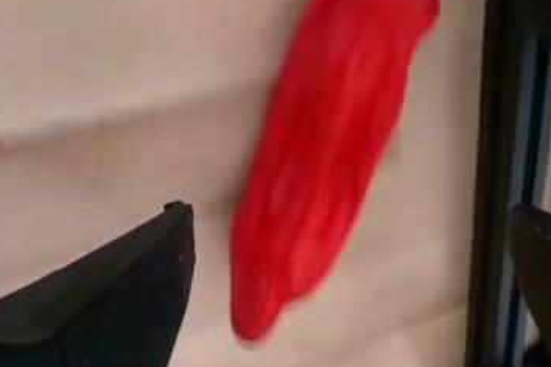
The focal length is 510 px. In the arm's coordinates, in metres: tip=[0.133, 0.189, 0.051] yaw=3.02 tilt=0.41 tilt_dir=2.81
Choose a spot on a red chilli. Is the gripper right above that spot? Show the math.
Red chilli: pixel (332, 134)
Where the gripper would land: (285, 138)
Offset right in the picture: about 0.012 m
Offset up in the picture: about 0.002 m
Picture right, in the arm's axes = (cos(yaw), sin(yaw)) = (cos(3.02), sin(3.02)) = (-0.993, 0.121)
Picture up, in the arm's axes = (-sin(yaw), cos(yaw)) = (-0.121, -0.993)
Move = offset right * picture right + offset up * picture up = 0.012 * (-0.993, 0.121) + 0.002 * (-0.121, -0.993) = (-0.012, -0.001) m
New position = tip + move = (0.133, 0.189) + (-0.012, -0.001) = (0.121, 0.188) m
Distance to move = sqrt((-0.012)^2 + (-0.001)^2) = 0.012 m
Lined up (within 0.02 m)? 0.012 < 0.02, so yes
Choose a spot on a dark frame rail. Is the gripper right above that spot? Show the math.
Dark frame rail: pixel (533, 111)
Where the gripper would land: (285, 138)
Offset right in the picture: about 0.102 m
Offset up in the picture: about -0.011 m, after correcting for the viewing angle (in raw pixels, the point is above the landing spot)
Picture right, in the arm's axes = (cos(yaw), sin(yaw)) = (cos(3.02), sin(3.02)) = (-0.993, 0.121)
Picture up, in the arm's axes = (-sin(yaw), cos(yaw)) = (-0.121, -0.993)
Move = offset right * picture right + offset up * picture up = 0.102 * (-0.993, 0.121) + (-0.011) * (-0.121, -0.993) = (-0.100, 0.023) m
New position = tip + move = (0.133, 0.189) + (-0.100, 0.023) = (0.033, 0.212) m
Distance to move = sqrt((-0.100)^2 + 0.023^2) = 0.103 m
Lined up (within 0.02 m)? 0.103 >= 0.02, so no
